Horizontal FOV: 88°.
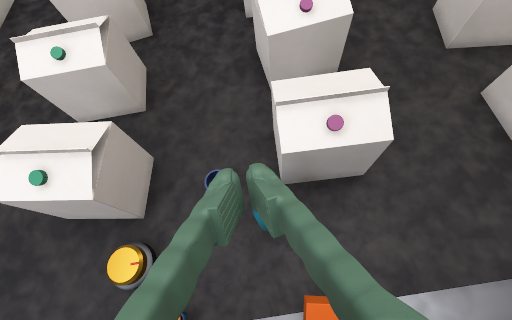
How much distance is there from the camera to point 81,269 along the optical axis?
67.9cm

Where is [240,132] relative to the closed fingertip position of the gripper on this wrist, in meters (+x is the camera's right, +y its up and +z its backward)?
(-0.039, 0.100, -0.614)

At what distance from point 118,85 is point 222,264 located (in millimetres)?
554

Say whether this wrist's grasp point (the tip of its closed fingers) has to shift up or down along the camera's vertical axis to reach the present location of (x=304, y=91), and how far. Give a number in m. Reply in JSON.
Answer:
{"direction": "up", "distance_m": 0.160}

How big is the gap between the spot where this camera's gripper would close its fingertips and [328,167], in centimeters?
47.9

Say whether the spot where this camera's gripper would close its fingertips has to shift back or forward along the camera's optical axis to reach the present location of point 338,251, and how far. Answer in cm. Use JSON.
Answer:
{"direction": "back", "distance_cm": 8.0}

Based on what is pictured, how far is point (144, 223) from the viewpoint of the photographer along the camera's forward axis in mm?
710

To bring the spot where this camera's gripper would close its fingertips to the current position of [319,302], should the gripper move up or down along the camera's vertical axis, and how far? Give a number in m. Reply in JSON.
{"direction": "down", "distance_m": 0.288}

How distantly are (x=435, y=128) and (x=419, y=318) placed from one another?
82.1 cm

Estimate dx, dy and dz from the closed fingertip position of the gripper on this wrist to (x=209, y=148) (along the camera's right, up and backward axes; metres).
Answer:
(-0.130, 0.052, -0.603)

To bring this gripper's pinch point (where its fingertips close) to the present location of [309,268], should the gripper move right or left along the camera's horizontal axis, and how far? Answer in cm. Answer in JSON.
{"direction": "right", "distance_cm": 2.9}

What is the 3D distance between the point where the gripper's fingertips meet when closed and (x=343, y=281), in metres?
0.10

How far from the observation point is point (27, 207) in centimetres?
59.2

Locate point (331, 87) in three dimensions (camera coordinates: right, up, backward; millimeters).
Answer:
(155, 149, -545)

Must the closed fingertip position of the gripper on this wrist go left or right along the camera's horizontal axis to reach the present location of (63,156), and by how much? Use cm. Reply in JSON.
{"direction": "left", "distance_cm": 37.6}

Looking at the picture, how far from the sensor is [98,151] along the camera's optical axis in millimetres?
557

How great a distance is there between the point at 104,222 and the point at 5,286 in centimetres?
28.1

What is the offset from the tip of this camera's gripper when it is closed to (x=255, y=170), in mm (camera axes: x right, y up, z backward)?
(7, 12, 18)

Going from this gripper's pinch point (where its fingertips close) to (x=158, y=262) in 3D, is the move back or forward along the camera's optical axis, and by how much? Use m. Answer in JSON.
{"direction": "back", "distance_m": 0.070}

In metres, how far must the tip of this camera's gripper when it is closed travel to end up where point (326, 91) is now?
0.42
